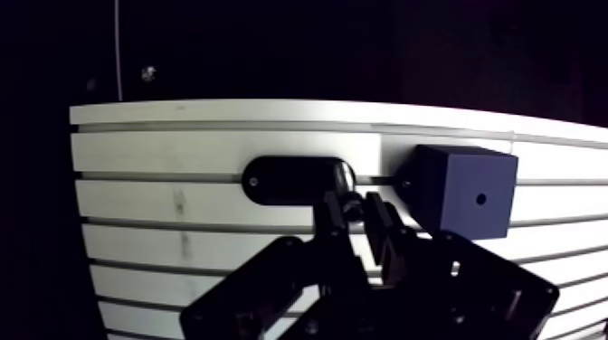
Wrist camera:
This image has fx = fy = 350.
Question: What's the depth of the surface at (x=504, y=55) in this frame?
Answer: about 306 millimeters

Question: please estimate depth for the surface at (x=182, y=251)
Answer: about 339 millimeters

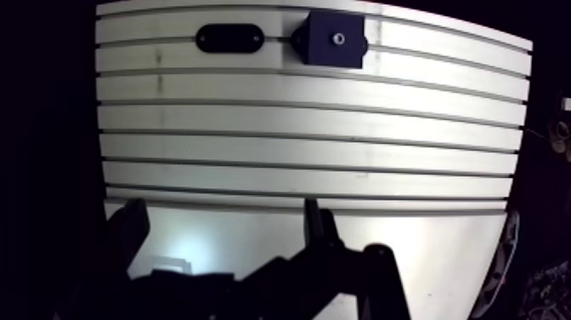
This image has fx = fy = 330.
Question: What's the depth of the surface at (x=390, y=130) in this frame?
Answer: about 514 millimeters

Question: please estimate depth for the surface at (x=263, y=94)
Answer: about 495 millimeters

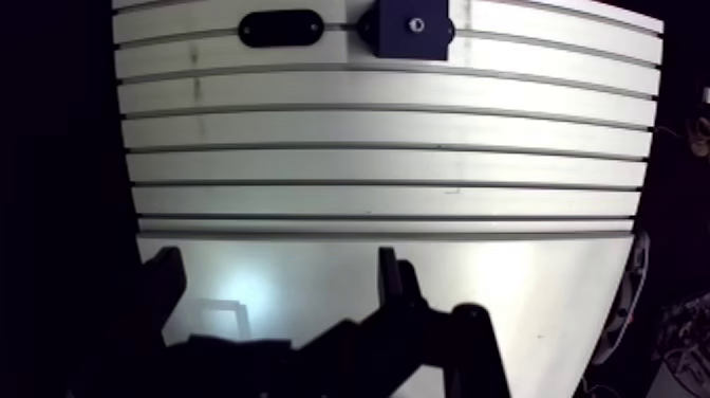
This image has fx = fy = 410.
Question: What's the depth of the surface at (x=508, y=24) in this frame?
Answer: about 450 millimeters

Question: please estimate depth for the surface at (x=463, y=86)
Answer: about 484 millimeters

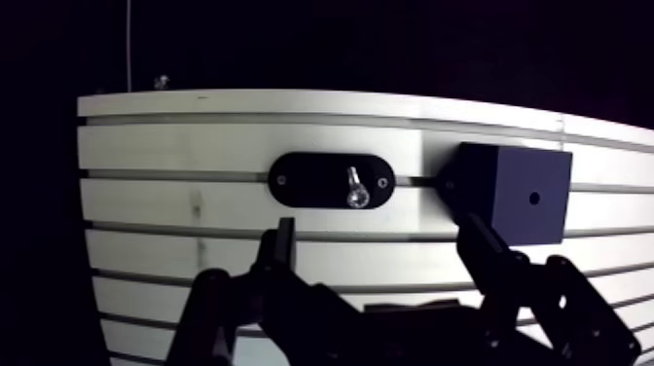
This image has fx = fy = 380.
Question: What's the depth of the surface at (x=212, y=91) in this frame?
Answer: about 300 millimeters

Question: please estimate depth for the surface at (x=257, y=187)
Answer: about 313 millimeters

